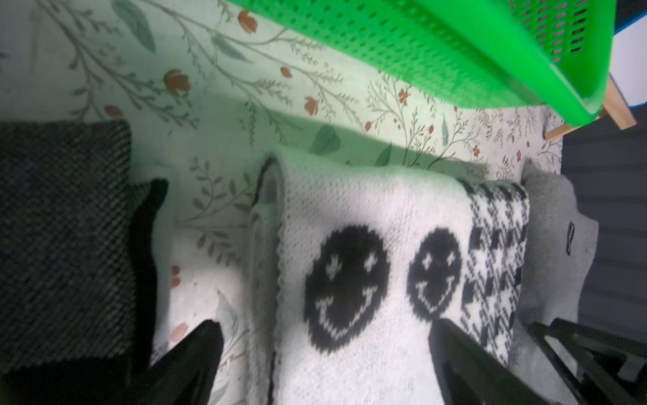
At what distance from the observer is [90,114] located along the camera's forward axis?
0.10 metres

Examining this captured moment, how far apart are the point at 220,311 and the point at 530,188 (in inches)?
16.39

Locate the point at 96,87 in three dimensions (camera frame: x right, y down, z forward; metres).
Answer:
(-0.099, -0.047, 0.099)

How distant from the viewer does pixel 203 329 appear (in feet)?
0.28

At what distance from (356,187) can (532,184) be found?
354 millimetres

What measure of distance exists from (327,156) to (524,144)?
0.36 metres

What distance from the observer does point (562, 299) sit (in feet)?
1.10

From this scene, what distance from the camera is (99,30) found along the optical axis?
0.10 meters

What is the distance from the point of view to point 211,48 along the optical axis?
121mm

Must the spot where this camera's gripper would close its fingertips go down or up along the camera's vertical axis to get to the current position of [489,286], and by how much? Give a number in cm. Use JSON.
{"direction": "down", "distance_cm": 2.0}

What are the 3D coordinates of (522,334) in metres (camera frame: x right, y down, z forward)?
(0.248, 0.156, 0.282)

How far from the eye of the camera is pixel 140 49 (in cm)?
10.6

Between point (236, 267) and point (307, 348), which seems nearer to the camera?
point (307, 348)

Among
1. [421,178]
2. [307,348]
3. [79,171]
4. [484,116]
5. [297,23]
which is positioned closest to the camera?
[79,171]

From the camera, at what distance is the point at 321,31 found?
132 millimetres

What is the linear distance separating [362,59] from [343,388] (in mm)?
191

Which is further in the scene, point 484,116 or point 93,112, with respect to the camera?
point 484,116

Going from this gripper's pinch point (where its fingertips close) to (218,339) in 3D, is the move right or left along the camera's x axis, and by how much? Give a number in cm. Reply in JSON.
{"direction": "left", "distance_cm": 4.4}

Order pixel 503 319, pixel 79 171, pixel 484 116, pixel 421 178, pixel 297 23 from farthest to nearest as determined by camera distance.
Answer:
pixel 484 116 > pixel 503 319 > pixel 421 178 > pixel 297 23 > pixel 79 171

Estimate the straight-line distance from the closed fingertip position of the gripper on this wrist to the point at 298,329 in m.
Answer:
0.01

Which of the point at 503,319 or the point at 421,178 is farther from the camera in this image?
the point at 503,319

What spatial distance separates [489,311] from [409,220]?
141mm

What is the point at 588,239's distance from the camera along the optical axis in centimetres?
38.6

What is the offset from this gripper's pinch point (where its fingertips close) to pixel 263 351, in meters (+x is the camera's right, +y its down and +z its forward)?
(-0.028, 0.015, 0.011)

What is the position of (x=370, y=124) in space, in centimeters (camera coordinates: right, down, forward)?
(3.8, -5.8, 18.2)

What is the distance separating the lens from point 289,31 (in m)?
0.14

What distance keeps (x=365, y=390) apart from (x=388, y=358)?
0.02 meters
